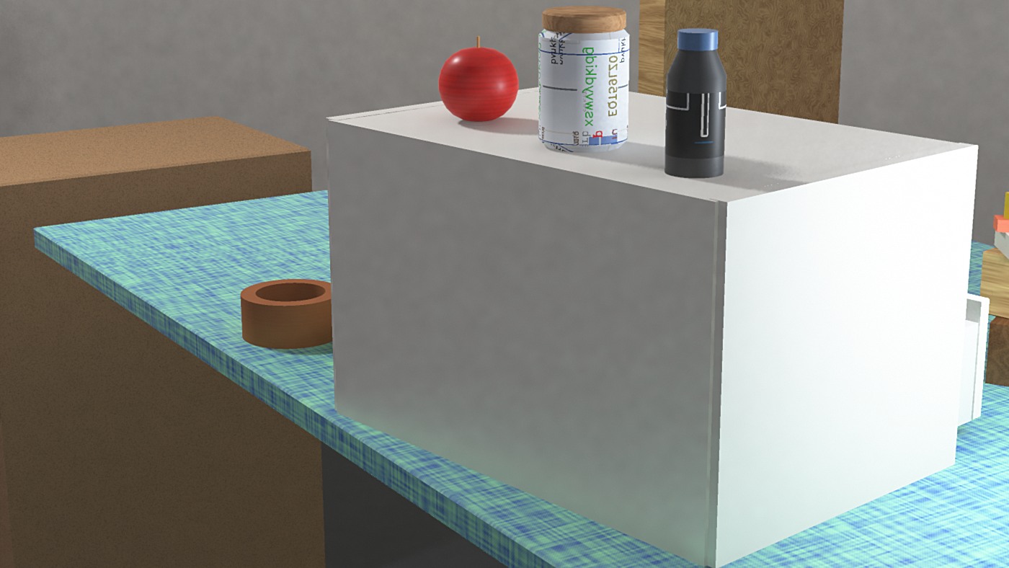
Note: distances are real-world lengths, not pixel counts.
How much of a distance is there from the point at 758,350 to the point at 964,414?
1.169 feet

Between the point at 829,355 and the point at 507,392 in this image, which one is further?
the point at 507,392

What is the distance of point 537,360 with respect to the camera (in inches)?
53.64

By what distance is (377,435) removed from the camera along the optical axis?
5.035ft

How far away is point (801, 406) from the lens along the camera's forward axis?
50.84 inches

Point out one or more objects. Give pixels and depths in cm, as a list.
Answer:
- bottle (695, 107): 125.1 cm

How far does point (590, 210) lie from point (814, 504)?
11.67 inches

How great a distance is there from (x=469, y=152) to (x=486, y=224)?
0.061 metres

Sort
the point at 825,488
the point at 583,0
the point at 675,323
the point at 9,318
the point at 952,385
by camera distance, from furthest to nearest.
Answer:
the point at 583,0 → the point at 9,318 → the point at 952,385 → the point at 825,488 → the point at 675,323

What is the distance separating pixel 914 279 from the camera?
4.469 feet

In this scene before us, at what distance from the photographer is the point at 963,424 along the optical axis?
61.27 inches

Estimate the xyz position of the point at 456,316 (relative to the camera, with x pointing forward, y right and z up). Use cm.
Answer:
(143.1, -4.1, -2.8)

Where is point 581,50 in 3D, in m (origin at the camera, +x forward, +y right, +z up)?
(1.338, 0.062, 0.186)

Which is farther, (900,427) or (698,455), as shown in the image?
(900,427)

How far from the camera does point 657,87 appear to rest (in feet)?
8.810

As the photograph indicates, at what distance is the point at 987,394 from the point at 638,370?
51.9cm

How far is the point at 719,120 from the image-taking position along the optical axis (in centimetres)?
126.0

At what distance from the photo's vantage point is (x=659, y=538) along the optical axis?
50.93 inches
